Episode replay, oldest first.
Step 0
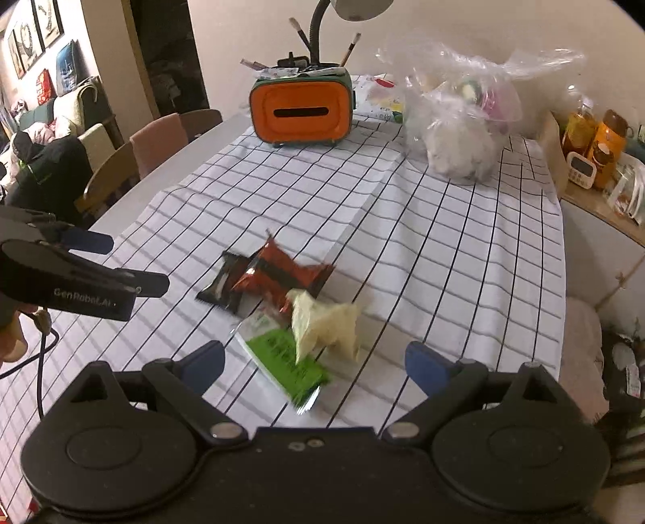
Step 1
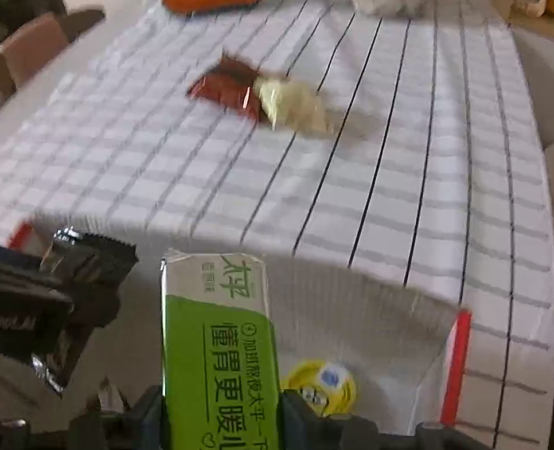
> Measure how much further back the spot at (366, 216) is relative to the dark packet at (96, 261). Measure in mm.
~194 millimetres
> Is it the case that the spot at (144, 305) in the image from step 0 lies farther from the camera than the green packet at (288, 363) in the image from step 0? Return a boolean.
True
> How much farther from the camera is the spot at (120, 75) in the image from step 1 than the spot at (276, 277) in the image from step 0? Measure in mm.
286 millimetres
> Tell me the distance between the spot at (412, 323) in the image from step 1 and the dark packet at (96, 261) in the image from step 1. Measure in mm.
~161 millimetres
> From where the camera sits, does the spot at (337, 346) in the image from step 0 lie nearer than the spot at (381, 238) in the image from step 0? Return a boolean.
True
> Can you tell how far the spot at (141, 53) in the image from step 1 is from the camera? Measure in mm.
~640 millimetres
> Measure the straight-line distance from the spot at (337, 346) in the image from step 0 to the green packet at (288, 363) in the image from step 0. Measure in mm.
~50 millimetres
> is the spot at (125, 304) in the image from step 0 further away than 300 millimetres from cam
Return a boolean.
False
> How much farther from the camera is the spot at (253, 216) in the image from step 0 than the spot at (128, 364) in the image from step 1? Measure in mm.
150 millimetres
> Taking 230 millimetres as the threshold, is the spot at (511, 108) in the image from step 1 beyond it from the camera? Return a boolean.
True
